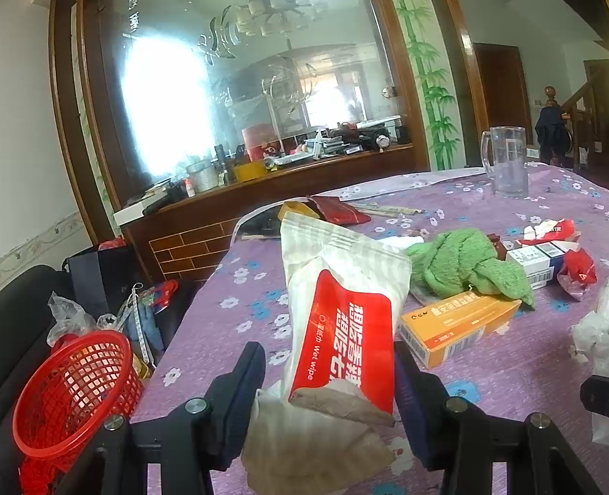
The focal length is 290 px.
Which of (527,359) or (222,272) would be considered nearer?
(527,359)

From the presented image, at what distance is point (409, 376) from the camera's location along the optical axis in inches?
3.49

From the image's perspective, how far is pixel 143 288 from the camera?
1.15 m

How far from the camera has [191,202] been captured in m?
1.00

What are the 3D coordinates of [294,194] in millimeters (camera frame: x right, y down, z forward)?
(-34, -170, 936)

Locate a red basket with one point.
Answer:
(77, 392)

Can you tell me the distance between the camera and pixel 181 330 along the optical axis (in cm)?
34.6

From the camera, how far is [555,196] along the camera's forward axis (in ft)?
1.45

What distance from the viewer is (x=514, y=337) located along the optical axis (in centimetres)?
19.3

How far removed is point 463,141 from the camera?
3.211 ft

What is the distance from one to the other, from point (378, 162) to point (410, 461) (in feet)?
2.83

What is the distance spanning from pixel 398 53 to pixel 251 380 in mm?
1027

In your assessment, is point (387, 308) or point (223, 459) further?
point (387, 308)

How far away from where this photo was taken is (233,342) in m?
0.30

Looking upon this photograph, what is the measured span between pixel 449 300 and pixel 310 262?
0.16 metres

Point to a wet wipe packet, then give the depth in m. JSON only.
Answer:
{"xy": [338, 316], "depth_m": 0.114}

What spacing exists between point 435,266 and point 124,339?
346 mm

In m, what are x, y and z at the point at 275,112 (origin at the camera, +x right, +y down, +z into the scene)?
(-0.115, -0.514, 1.025)
